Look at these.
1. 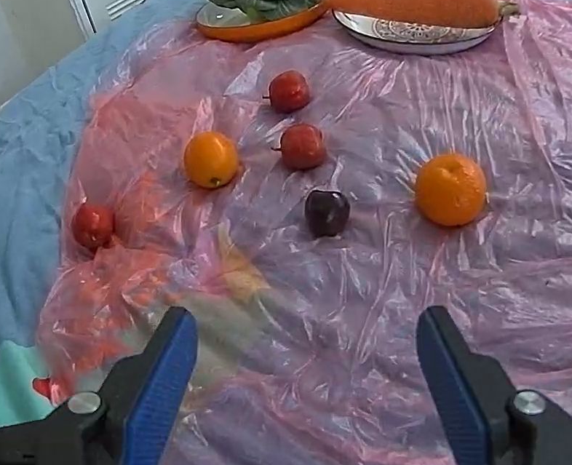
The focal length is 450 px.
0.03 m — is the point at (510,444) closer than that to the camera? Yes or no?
no
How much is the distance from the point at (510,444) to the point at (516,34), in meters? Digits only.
0.435
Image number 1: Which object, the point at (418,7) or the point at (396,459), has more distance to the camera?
point at (418,7)
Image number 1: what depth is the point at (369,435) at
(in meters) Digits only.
0.190
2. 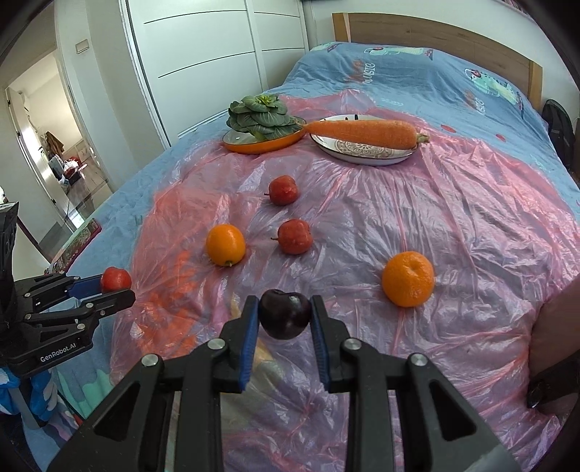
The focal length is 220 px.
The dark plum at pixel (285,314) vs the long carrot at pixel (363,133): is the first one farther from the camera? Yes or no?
no
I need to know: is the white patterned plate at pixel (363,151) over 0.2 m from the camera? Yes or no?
yes
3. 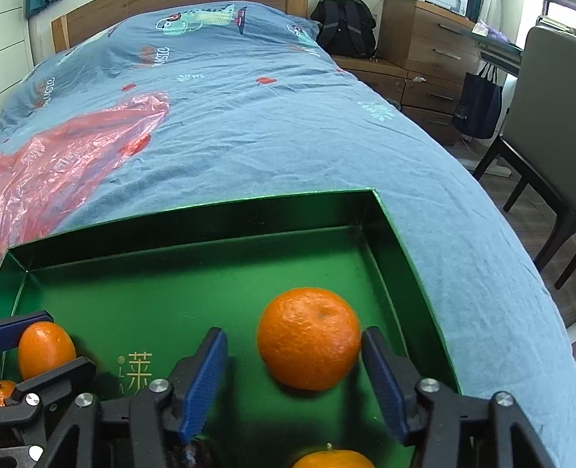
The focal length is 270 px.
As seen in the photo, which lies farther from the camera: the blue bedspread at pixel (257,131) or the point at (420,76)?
point at (420,76)
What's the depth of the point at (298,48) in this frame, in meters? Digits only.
0.849
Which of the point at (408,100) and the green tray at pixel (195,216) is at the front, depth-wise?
green tray at pixel (195,216)
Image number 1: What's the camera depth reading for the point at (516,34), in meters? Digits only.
0.378
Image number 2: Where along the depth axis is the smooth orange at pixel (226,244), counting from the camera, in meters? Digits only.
0.205
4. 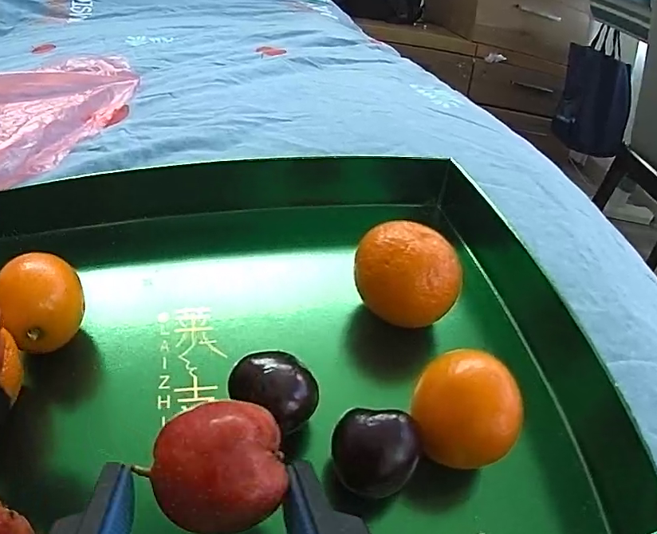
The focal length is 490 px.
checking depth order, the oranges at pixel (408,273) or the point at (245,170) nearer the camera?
oranges at pixel (408,273)
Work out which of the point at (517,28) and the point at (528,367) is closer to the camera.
point at (528,367)
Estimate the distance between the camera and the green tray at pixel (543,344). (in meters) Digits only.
0.197
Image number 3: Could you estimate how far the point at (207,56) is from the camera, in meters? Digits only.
0.737
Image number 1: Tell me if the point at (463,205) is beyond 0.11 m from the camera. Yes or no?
yes
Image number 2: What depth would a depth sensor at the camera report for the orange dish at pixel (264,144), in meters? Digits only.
0.356
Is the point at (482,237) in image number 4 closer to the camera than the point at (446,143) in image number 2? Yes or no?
yes
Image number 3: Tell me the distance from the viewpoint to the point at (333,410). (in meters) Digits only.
0.105
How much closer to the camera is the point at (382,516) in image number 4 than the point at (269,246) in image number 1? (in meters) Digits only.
0.139
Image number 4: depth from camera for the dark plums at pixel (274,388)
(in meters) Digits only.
0.146
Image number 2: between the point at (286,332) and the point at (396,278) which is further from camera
point at (396,278)
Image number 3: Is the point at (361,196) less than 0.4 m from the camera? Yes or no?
yes
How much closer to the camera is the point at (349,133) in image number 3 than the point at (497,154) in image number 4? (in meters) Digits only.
0.091
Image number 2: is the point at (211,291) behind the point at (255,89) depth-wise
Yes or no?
no
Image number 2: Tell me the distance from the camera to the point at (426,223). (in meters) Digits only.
0.197
